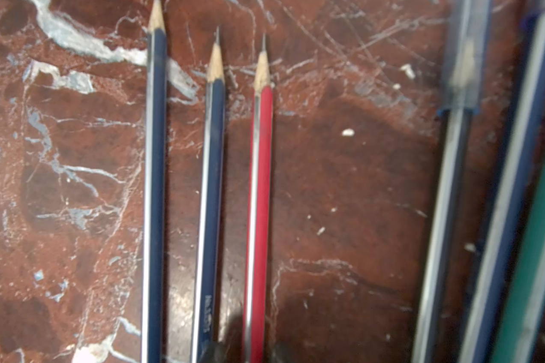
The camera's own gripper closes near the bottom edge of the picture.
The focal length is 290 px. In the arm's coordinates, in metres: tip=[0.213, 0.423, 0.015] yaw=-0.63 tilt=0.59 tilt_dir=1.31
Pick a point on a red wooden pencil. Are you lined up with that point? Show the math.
Red wooden pencil: at (260, 196)
Where the gripper would land: (248, 349)
Error right in the image ≈ 0.005 m
Error up in the image ≈ 0.048 m
Image right, in the arm's axes = (cos(yaw), sin(yaw)) = (cos(-0.63), sin(-0.63)) = (0.808, -0.589)
Image up, in the arm's axes = (-sin(yaw), cos(yaw)) = (0.589, 0.808)
Move = error right × image right + error up × image up = 0.005 × (0.808, -0.589) + 0.048 × (0.589, 0.808) = (0.032, 0.036) m
Target = tip + move = (0.213, 0.423) + (0.032, 0.036) = (0.245, 0.459) m
Distance to move = √(0.032² + 0.036²) = 0.048 m
Lined up (within 0.02 m)? 0.048 ≥ 0.02, so no
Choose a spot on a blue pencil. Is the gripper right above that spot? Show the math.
Blue pencil: at (211, 206)
Where the gripper would land: (248, 349)
Error right in the image ≈ -0.013 m
Error up in the image ≈ 0.045 m
Image right, in the arm's axes = (cos(yaw), sin(yaw)) = (cos(-0.63), sin(-0.63)) = (0.808, -0.589)
Image up, in the arm's axes = (-sin(yaw), cos(yaw)) = (0.589, 0.808)
Move = error right × image right + error up × image up = -0.013 × (0.808, -0.589) + 0.045 × (0.589, 0.808) = (0.016, 0.044) m
Target = tip + move = (0.213, 0.423) + (0.016, 0.044) = (0.229, 0.467) m
Distance to move = √(0.016² + 0.044²) = 0.047 m
Lined up (within 0.02 m)? 0.047 ≥ 0.02, so no
